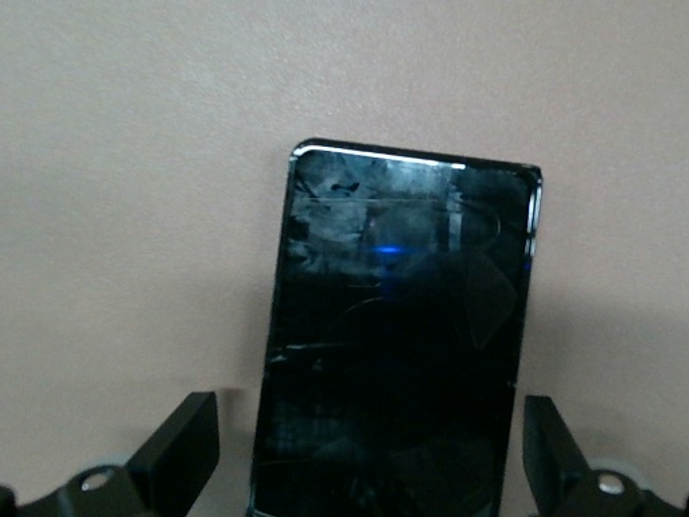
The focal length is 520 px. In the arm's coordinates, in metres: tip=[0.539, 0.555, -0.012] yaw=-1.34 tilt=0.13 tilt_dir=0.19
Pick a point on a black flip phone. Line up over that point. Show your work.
Black flip phone: pixel (404, 257)
Where the gripper would land: (375, 408)
Gap right in the image ≈ 0.010 m
Gap up in the image ≈ 0.049 m
Image right, in the arm's axes = (cos(yaw), sin(yaw)) = (cos(-1.34), sin(-1.34)) = (0.229, -0.973)
Image up, in the arm's axes = (-sin(yaw), cos(yaw)) = (0.973, 0.229)
Move = gap right · image right + gap up · image up = 0.010 · (0.229, -0.973) + 0.049 · (0.973, 0.229) = (0.050, 0.001) m
New position = tip + move = (0.539, 0.555) + (0.050, 0.001) = (0.589, 0.556) m
Length of the move = √(0.050² + 0.001²) = 0.050 m
Lined up already (within 0.02 m)? 0.050 ≥ 0.02, so no
